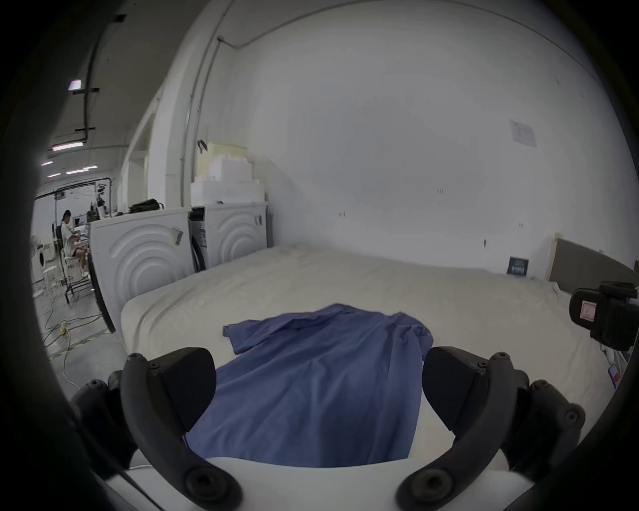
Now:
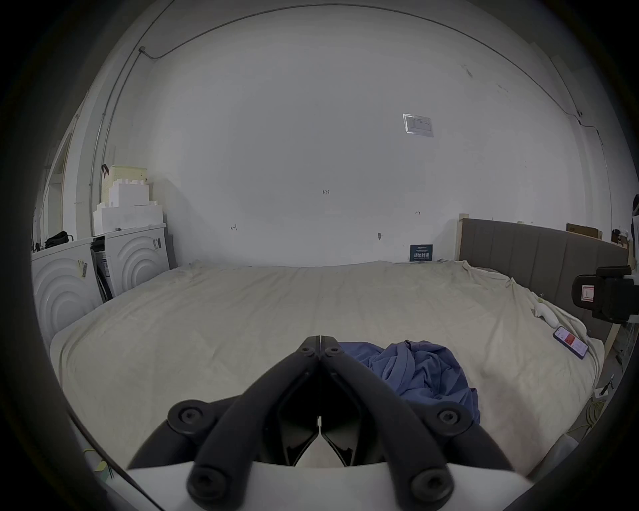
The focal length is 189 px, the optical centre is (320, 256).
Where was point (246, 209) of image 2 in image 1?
[357, 197]
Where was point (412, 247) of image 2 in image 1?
[511, 259]
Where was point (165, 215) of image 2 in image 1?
[266, 194]
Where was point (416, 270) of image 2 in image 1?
[515, 284]
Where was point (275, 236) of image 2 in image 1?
[384, 228]
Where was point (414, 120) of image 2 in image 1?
[518, 128]
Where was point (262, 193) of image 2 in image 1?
[375, 184]
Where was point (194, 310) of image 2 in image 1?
[316, 294]
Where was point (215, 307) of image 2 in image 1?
[339, 293]
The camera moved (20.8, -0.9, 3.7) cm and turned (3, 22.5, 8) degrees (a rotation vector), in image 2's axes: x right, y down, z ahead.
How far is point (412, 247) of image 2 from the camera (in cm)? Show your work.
In image 1: (511, 259)
Lens distortion: too large to triangulate
Depth by eye ≈ 116.8 cm
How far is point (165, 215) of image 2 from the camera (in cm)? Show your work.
In image 1: (266, 194)
Lens distortion: too large to triangulate
Depth by eye ≈ 121.4 cm
